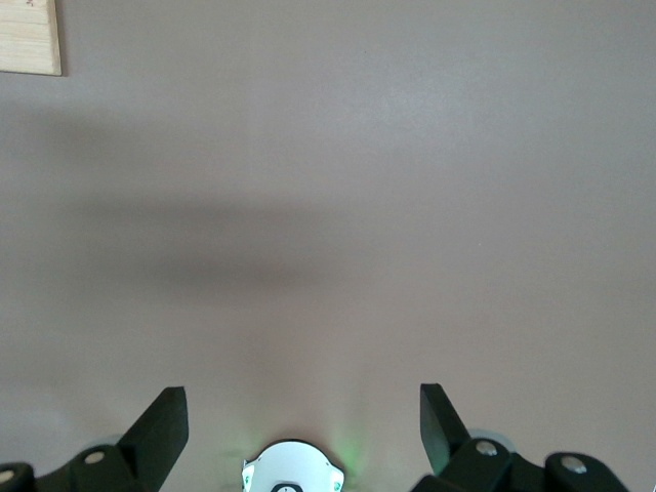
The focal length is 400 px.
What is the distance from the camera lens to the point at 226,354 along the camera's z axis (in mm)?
693

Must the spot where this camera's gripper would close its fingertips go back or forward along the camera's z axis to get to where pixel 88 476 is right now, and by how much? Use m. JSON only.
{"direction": "back", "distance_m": 0.067}

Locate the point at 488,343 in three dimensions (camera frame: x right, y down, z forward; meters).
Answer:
(0.269, 0.164, 0.672)

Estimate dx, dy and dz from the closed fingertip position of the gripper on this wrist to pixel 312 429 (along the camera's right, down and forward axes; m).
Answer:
(-0.023, 0.276, 0.562)

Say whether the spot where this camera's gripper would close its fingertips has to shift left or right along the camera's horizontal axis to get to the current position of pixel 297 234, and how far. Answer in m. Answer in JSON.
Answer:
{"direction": "left", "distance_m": 0.042}

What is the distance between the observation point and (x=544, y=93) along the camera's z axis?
57.3 cm

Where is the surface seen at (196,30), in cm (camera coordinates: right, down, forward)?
(-19.4, -31.4, 56.7)

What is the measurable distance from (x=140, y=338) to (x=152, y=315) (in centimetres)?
5.2

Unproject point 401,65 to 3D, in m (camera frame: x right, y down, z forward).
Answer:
(0.102, -0.264, 0.570)

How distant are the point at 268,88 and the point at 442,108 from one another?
25.9 cm

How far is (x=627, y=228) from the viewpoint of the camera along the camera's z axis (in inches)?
24.26

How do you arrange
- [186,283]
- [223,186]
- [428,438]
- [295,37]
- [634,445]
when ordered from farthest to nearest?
[634,445]
[186,283]
[223,186]
[295,37]
[428,438]

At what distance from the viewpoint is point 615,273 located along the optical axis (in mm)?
634

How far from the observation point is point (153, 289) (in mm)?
668

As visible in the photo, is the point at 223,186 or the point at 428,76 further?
the point at 223,186

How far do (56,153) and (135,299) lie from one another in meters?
0.263

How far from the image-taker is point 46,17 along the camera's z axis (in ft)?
1.841

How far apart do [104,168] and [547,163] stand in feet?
2.252

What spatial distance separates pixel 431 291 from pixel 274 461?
1.338 ft

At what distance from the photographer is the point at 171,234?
0.643 metres

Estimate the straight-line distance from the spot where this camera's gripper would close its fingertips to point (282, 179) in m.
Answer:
0.486

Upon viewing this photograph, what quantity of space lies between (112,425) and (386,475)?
0.526 m

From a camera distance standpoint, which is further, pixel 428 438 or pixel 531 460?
pixel 531 460

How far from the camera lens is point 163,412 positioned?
129mm

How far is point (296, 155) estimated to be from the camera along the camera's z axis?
60.6 cm

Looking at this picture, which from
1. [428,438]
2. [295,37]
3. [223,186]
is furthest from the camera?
[223,186]

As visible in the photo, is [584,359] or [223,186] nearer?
[223,186]
